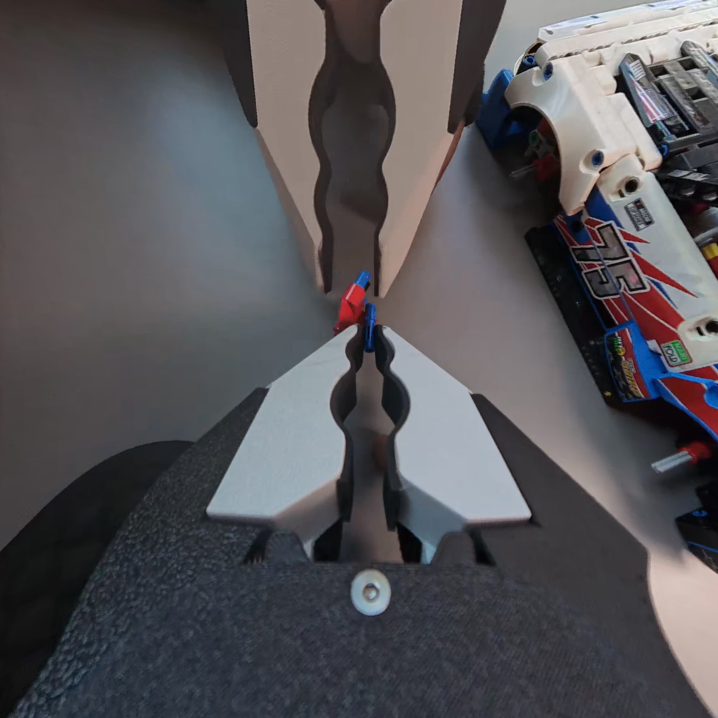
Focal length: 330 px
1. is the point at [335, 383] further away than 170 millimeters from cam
no
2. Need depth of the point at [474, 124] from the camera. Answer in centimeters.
19.2 centimeters
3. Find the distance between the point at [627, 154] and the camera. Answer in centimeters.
13.3 centimeters
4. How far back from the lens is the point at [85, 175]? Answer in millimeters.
178 millimeters
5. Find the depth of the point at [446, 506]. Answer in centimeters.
6.5 centimeters
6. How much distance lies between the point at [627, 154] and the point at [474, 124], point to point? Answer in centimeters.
9.0 centimeters
